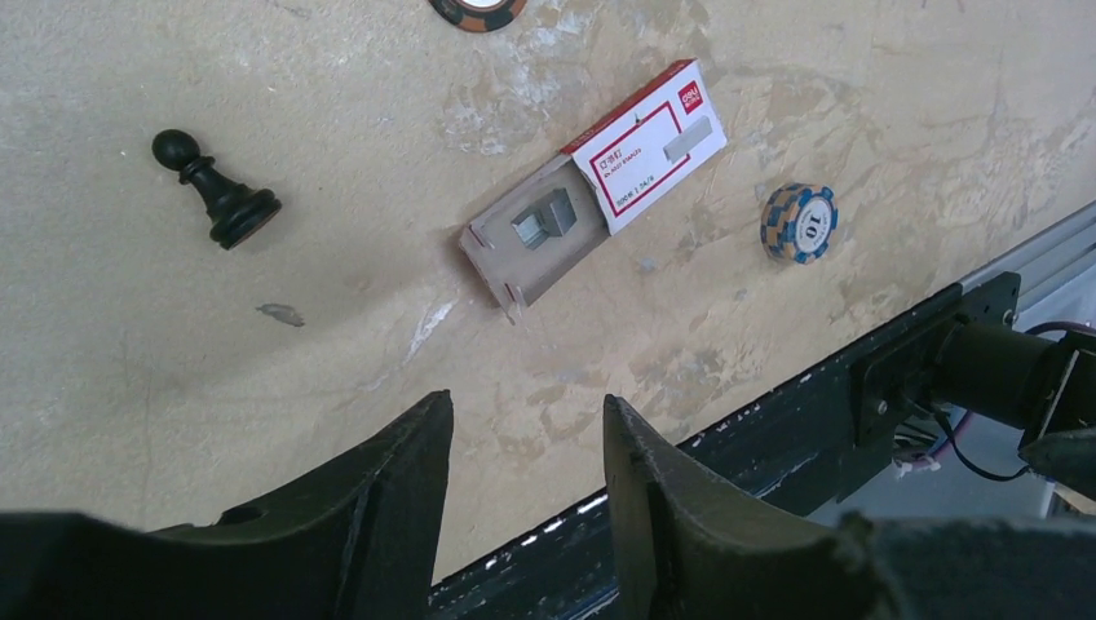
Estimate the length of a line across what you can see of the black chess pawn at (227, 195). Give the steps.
Physical span ≈ 3.2 cm
Opposite edges: (181, 130), (253, 231)
Span in the image = √((253 - 181)² + (231 - 130)²) = 124 px
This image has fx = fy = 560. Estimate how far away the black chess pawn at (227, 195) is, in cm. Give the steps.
Depth = focal length · physical span / span in the image = 560 · 3.2 / 124 = 14.5 cm
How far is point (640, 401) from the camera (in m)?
0.276
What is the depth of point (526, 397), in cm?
24.0
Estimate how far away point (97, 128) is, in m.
0.143
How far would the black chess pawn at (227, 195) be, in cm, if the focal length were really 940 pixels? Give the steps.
Depth = focal length · physical span / span in the image = 940 · 3.2 / 124 = 24.3 cm
